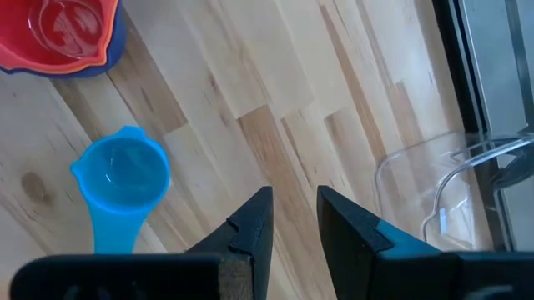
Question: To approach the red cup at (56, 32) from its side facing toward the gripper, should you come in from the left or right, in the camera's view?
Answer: right

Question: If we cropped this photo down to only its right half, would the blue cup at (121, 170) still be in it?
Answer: no

